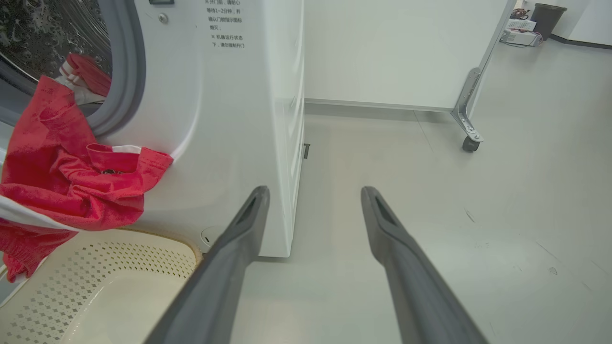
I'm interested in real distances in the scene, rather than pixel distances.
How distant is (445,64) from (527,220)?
1.654 ft

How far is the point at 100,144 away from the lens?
0.286 m

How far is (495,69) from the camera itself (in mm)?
1402

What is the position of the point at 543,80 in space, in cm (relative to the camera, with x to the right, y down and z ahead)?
(138.3, -51.4, 129.4)

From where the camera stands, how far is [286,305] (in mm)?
418

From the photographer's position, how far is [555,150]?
0.789 m

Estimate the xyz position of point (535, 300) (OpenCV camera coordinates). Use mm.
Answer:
(448, 253, 430)

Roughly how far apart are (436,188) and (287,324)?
51.2cm

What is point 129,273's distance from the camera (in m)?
0.441

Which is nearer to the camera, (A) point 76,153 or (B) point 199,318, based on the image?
(B) point 199,318

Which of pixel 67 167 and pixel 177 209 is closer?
pixel 67 167

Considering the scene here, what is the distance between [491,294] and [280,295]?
1.324ft

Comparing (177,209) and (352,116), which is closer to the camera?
(177,209)

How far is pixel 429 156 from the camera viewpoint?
29.48 inches

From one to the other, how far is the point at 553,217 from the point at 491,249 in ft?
0.783

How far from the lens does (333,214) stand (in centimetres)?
57.4

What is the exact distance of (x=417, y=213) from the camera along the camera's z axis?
58.4cm
